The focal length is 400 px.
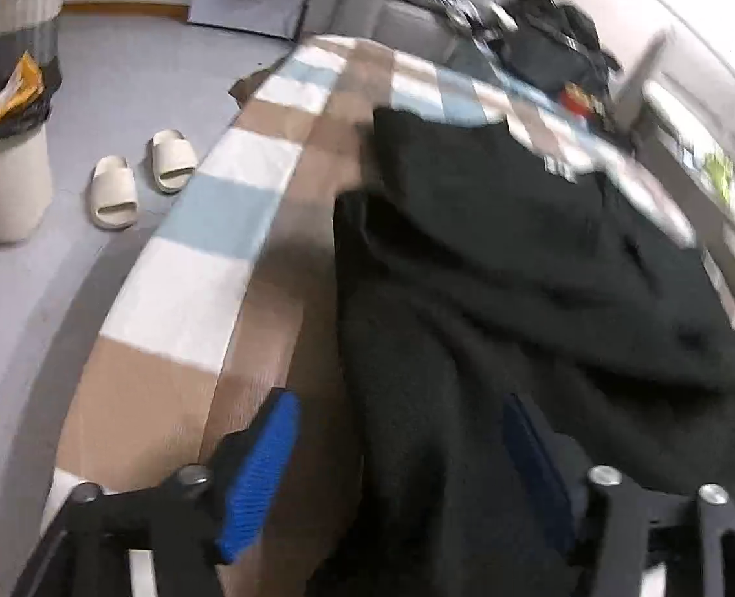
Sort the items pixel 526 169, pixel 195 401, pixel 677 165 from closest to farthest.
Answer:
pixel 195 401
pixel 526 169
pixel 677 165

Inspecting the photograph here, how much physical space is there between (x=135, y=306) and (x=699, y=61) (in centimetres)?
395.2

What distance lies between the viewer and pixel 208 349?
0.192 meters

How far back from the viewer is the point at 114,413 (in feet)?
0.504

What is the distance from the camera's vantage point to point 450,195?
279mm

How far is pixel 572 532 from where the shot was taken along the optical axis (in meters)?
0.059

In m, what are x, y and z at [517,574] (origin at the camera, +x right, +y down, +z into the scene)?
(0.061, 0.117, 0.130)

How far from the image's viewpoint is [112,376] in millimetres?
164

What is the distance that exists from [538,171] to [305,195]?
257 millimetres

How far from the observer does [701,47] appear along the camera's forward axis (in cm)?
192.3

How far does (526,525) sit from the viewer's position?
0.472 feet

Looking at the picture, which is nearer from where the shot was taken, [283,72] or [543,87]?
[283,72]

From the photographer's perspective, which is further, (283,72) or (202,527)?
(283,72)

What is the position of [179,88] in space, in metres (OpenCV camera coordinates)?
(-0.813, -0.876, 1.397)

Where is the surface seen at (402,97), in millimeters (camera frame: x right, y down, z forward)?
(42, -259, 473)

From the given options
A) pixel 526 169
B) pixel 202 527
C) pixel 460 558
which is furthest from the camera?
pixel 526 169

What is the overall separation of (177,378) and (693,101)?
3975 millimetres

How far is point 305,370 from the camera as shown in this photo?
0.662 feet

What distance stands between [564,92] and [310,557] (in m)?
1.651

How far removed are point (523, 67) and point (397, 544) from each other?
5.439 feet

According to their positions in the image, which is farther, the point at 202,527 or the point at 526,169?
the point at 526,169

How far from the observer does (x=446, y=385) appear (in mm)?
173

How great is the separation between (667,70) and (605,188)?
324.2cm
